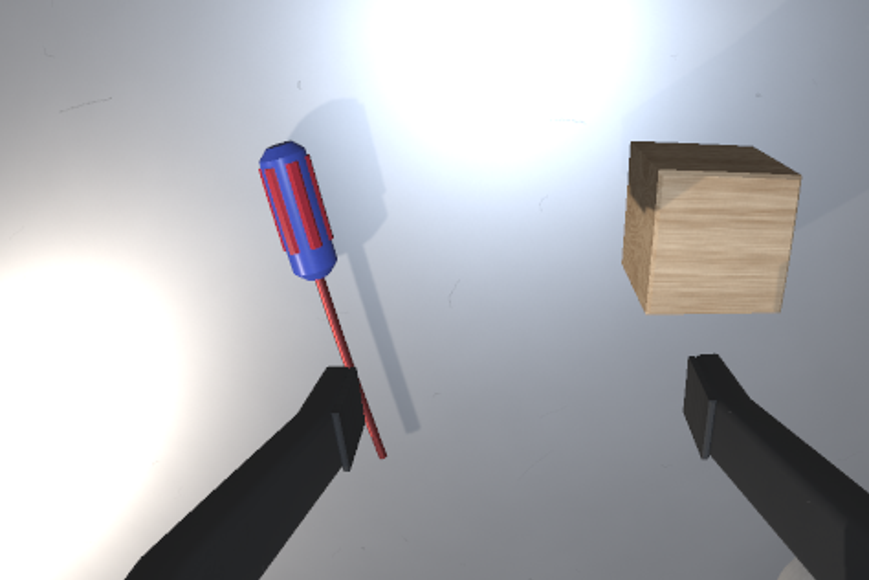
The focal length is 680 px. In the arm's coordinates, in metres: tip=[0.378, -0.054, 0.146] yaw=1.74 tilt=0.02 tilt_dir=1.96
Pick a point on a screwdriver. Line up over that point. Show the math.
Screwdriver: pixel (307, 237)
Going straight down, the gripper lands at: (516, 300)
Error right in the picture ≈ -0.059 m
Error up in the picture ≈ 0.028 m
Picture right, in the arm's axes = (cos(yaw), sin(yaw)) = (cos(1.74), sin(1.74)) = (-0.168, 0.986)
Picture up, in the arm's axes = (-sin(yaw), cos(yaw)) = (-0.986, -0.168)
Move = error right · picture right + error up · picture up = -0.059 · (-0.168, 0.986) + 0.028 · (-0.986, -0.168) = (-0.018, -0.063) m
Target = tip + move = (0.378, -0.054) + (-0.018, -0.063) = (0.360, -0.117) m
Length of the move = √((-0.018)² + (-0.063)²) = 0.066 m
Lined up before the move (within 0.02 m)? 0.066 ≥ 0.02, so no
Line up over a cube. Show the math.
Cube: pixel (708, 228)
Going straight down, the gripper lands at: (516, 300)
Error right in the picture ≈ 0.047 m
Error up in the picture ≈ 0.034 m
Picture right, in the arm's axes = (cos(yaw), sin(yaw)) = (cos(1.74), sin(1.74)) = (-0.168, 0.986)
Picture up, in the arm's axes = (-sin(yaw), cos(yaw)) = (-0.986, -0.168)
Move = error right · picture right + error up · picture up = 0.047 · (-0.168, 0.986) + 0.034 · (-0.986, -0.168) = (-0.041, 0.041) m
Target = tip + move = (0.378, -0.054) + (-0.041, 0.041) = (0.337, -0.013) m
Length of the move = √((-0.041)² + 0.041²) = 0.058 m
Lined up before the move (within 0.02 m)? 0.058 ≥ 0.02, so no
